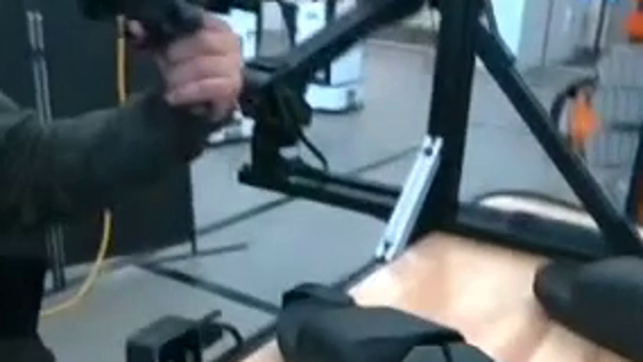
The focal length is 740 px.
1. Please tell me the depth of the spot at <186, 188> as seen from the camera.
around 2.76 m
2. Kindly provide the distance between the spot at <263, 270> and the spot at <75, 299>.
around 0.64 m
3. Guess how far the spot at <75, 299> is from the lens.
around 2.34 m
4. Compute the depth of the spot at <155, 315> in camera coordinates.
around 2.26 m
5. What's the depth to the spot at <539, 245>?
around 0.76 m
6. Under 4.6 m from the camera, the spot at <263, 270>? Return a boolean.
true
